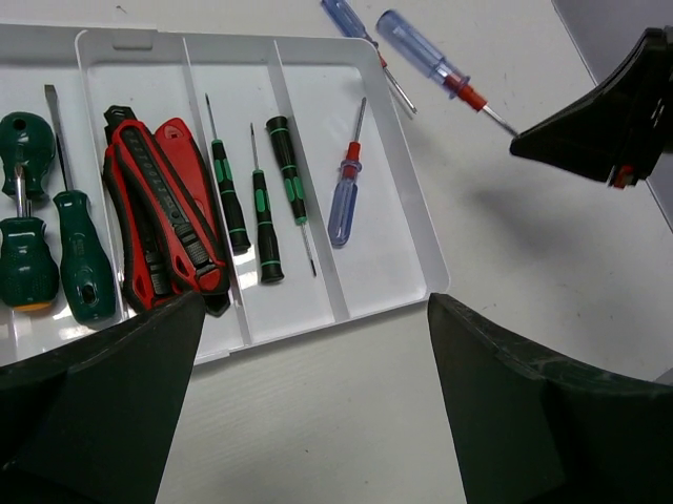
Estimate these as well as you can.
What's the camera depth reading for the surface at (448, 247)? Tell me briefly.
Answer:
Approximately 421 millimetres.
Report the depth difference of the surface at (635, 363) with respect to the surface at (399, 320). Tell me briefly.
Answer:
Looks like 89 millimetres.
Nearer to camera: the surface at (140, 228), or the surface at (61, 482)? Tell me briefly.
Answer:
The surface at (61, 482), I think.
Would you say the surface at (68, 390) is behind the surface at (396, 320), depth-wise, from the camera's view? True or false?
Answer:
False
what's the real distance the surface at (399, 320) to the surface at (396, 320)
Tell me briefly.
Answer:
It's about 2 millimetres.
